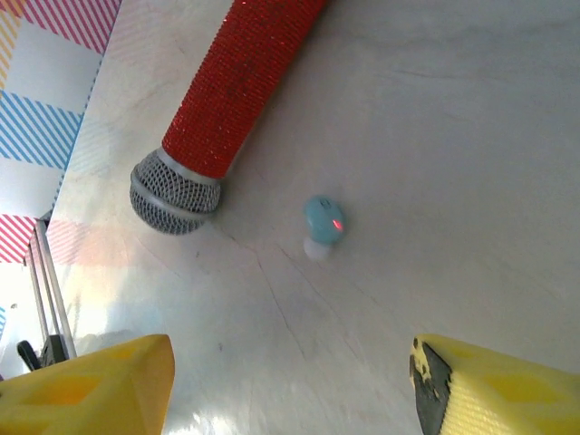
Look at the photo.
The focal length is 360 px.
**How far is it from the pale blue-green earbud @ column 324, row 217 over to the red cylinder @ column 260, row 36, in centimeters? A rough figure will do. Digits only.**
9

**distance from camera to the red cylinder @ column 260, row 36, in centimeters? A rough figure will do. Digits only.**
17

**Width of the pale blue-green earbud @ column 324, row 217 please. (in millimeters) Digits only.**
15

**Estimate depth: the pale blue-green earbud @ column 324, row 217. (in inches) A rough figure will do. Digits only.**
6

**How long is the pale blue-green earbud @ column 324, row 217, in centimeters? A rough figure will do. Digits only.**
3

